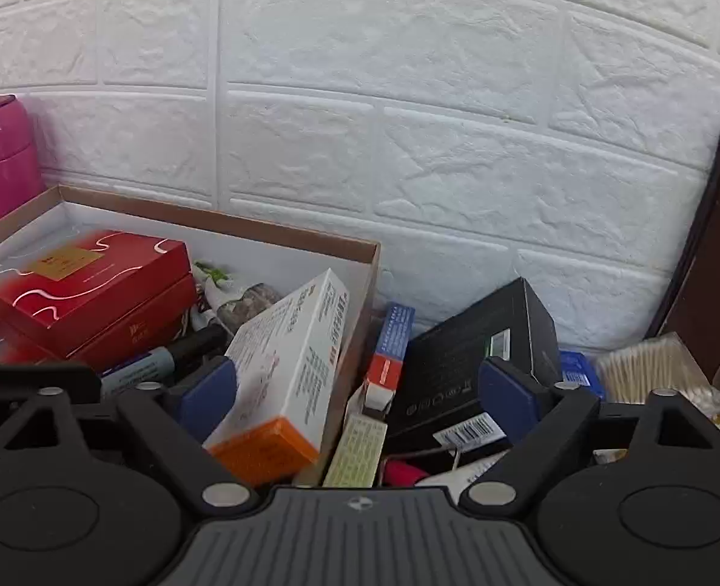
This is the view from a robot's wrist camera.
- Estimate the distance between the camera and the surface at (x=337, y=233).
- About 27.5 centimeters
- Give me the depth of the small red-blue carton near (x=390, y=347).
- About 28.4 centimeters
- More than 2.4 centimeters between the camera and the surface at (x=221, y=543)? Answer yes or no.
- Yes
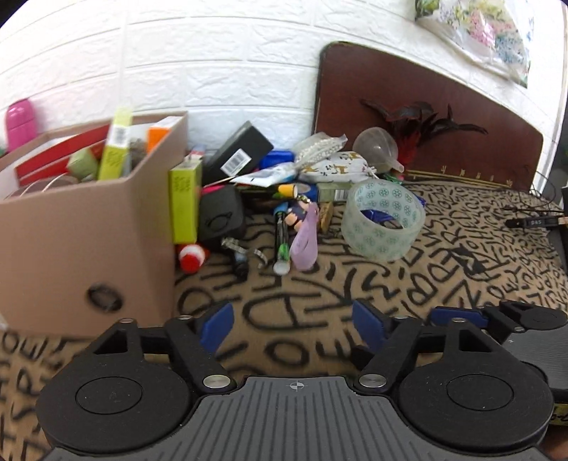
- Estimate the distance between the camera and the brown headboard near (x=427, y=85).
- About 41.7 centimeters
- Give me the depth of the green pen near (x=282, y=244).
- About 25.6 centimeters
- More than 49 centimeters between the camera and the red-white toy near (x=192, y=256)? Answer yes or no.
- No
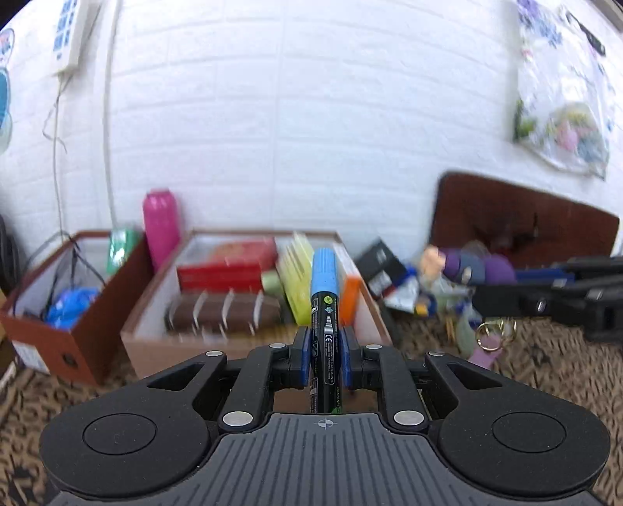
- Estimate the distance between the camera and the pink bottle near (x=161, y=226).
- About 44.2 centimeters
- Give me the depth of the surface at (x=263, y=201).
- About 51.6 centimeters
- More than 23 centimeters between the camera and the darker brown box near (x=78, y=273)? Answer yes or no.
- Yes
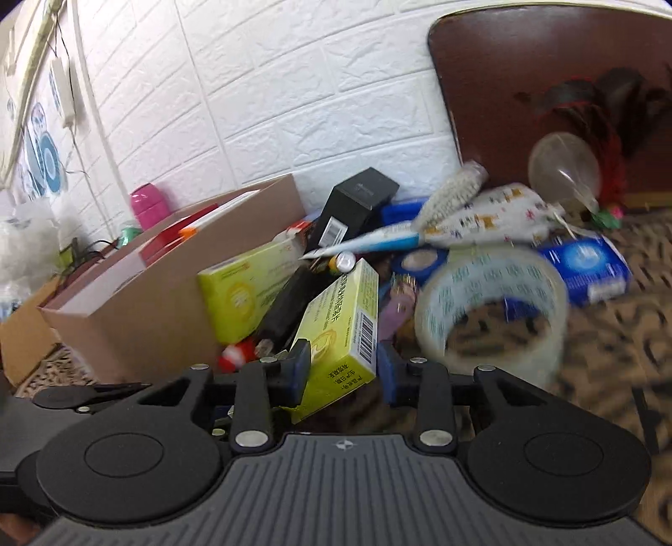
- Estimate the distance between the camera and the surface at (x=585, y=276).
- About 18.4 centimeters
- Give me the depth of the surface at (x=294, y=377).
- About 9.3 centimeters
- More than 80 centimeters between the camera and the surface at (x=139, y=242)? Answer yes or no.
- No
